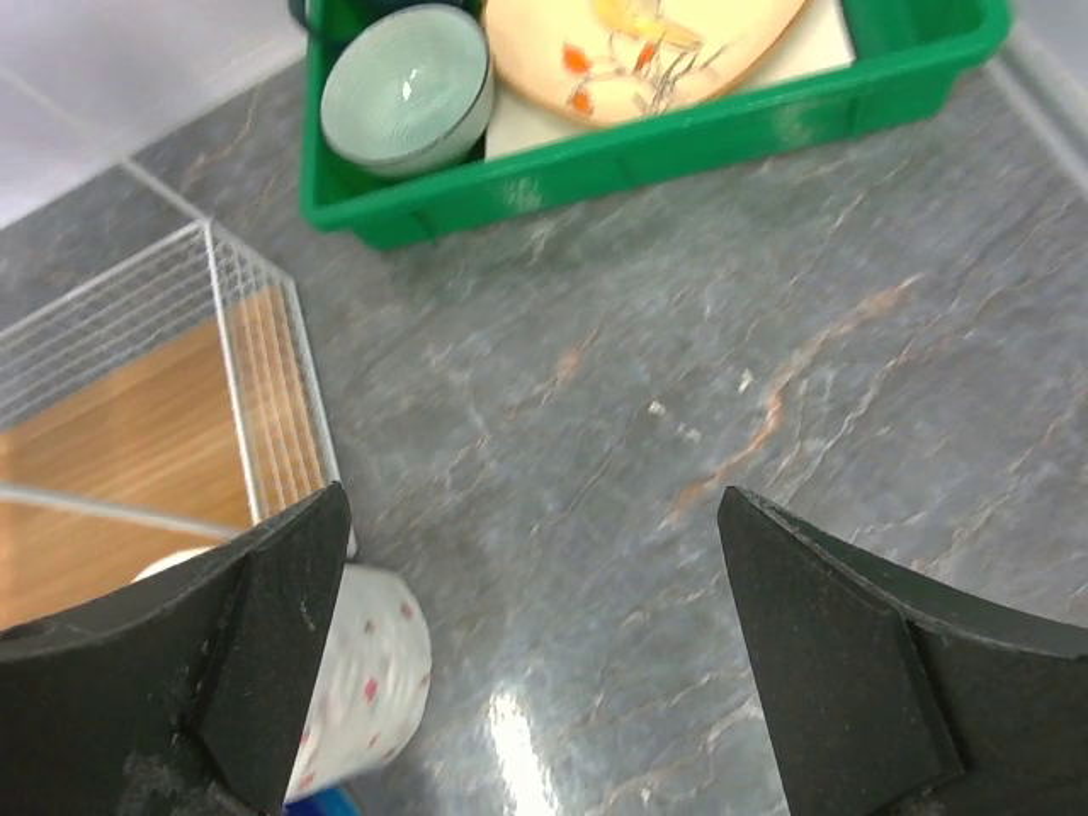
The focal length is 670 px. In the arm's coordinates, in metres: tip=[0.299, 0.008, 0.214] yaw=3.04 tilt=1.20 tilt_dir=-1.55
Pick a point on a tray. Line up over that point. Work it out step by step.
Tray: at (886, 80)
Going straight down, the gripper lands at: (664, 569)
Error right in the image ~ 0.127 m
Error up in the image ~ 0.213 m
Image right, in the arm's axes = (cos(yaw), sin(yaw)) = (cos(3.04), sin(3.04)) = (-0.995, 0.101)
Image up, in the arm's axes = (-sin(yaw), cos(yaw)) = (-0.101, -0.995)
Move = error right * image right + error up * image up = 0.127 * (-0.995, 0.101) + 0.213 * (-0.101, -0.995) = (-0.148, -0.199) m
Goal = tip + move = (0.299, 0.008) + (-0.148, -0.199) = (0.151, -0.191) m
Distance to move = sqrt((-0.148)**2 + (-0.199)**2) = 0.248 m
Lined up before moving (within 0.02 m)? 0.248 >= 0.02, so no
